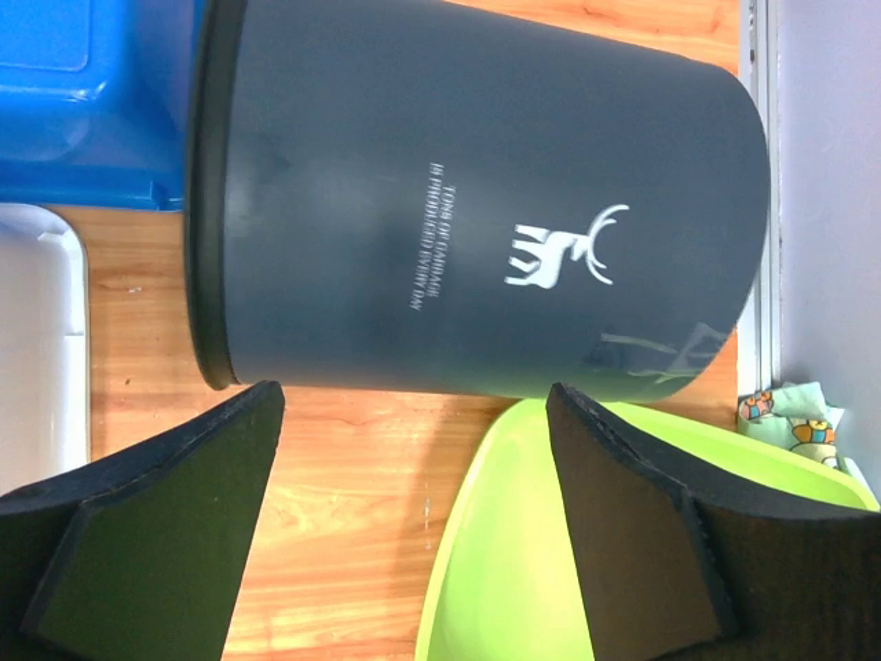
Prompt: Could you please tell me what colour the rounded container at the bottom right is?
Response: It is bright lime green.

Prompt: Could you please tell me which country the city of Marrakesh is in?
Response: Morocco.

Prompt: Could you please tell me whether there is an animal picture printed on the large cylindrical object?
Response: Yes, there is.

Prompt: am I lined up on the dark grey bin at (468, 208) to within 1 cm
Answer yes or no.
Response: no

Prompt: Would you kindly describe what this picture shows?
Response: A dark grey bin with a white deer design lies on its side on a wood-grain surface, near blue, white and green plastic items, with two dark gripper fingers reaching in from the bottom.

